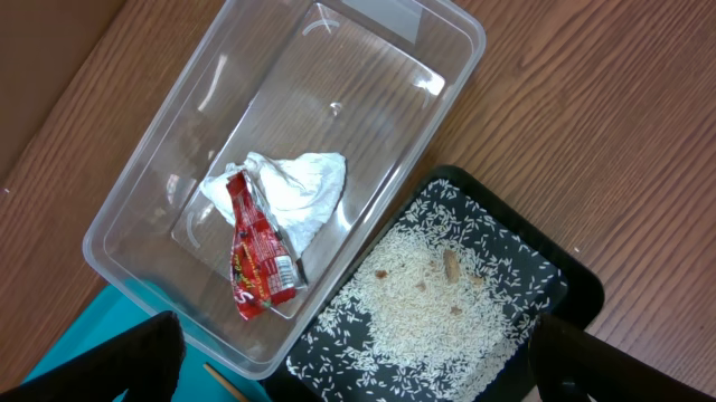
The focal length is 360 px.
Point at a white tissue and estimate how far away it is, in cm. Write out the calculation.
Pixel: (299, 183)
Edge pixels: (230, 163), (331, 211)
Span in the image = sqrt((331 - 230)^2 + (211 - 163)^2) = 112 px
Actual span: about 11.2 cm
Distance = focal length * actual span / span in the image = 360 * 11.2 / 112 = 36.0 cm
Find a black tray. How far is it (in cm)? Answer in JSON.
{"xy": [577, 307], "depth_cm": 32.2}
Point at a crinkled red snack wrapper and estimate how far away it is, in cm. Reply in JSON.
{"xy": [264, 271], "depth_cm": 34.2}
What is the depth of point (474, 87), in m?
0.353
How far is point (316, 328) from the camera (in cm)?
36.5
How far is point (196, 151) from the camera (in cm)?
35.2
